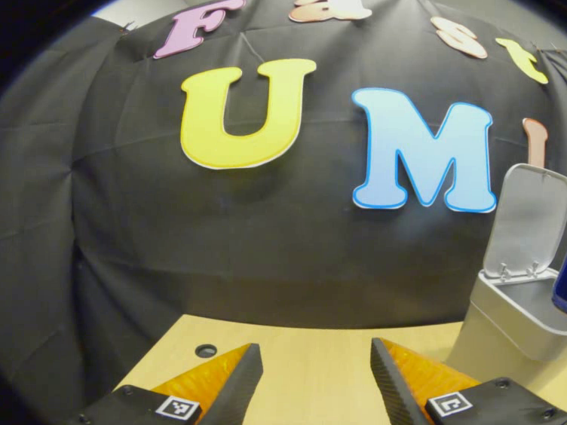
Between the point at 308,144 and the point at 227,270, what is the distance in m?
0.40

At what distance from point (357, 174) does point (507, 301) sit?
0.41 metres

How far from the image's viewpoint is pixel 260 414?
287mm

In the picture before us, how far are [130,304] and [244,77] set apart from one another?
858 mm

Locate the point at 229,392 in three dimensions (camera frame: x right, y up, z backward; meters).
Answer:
(-0.027, -0.087, -0.075)

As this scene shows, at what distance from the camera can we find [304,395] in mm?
338

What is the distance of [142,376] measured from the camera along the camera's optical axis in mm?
349

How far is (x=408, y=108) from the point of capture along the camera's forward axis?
1.561 ft

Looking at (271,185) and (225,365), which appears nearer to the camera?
(225,365)

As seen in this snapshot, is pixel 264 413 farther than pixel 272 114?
No

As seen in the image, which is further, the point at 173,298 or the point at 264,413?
the point at 173,298

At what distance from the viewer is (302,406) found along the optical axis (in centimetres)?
30.6

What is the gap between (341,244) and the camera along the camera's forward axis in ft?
1.75

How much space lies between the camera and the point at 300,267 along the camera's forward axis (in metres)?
0.55

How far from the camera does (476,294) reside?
0.26m

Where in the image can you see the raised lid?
(528, 218)

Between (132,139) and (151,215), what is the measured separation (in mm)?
277

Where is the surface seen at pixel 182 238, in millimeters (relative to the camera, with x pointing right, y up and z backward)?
(-266, -70, -593)
